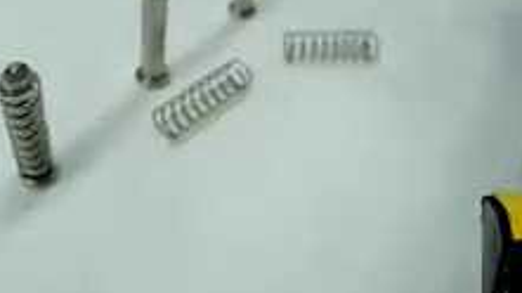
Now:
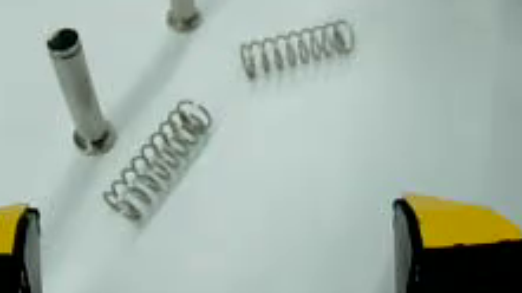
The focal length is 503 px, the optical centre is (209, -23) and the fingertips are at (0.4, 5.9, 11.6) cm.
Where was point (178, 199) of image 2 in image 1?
[212, 133]
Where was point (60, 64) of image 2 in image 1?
out of view
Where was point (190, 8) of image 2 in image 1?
[249, 1]
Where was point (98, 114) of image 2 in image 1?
[162, 57]
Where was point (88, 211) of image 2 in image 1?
[134, 126]
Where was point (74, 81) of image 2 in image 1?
[153, 19]
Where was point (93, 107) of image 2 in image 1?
[160, 49]
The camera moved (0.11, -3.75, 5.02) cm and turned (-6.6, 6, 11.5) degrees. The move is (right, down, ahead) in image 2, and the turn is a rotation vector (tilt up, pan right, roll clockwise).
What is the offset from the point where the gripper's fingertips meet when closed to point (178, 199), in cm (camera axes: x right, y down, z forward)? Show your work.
Same point in image 1: (212, 133)
Lens distortion: too large to triangulate
Depth ≈ 17.5 cm
Right of the camera ≈ -1.2 cm
Down from the camera ≈ 8.3 cm
Offset = (right, down, depth) - fingertips = (-1.2, 8.3, 17.5) - (0.4, 5.9, 11.6) = (-1.6, 2.4, 5.9) cm
Would the fingertips close on that exact spot? no
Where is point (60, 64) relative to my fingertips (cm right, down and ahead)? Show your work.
Same point in image 1: out of view, so can't triangulate
Depth ≈ 16.0 cm
Right of the camera ≈ -5.0 cm
Down from the camera ≈ 2.9 cm
Offset = (right, down, depth) - fingertips = (-5.0, 2.9, 16.0) - (0.4, 5.9, 11.6) = (-5.4, -3.0, 4.4) cm
Would the fingertips close on that exact spot? no
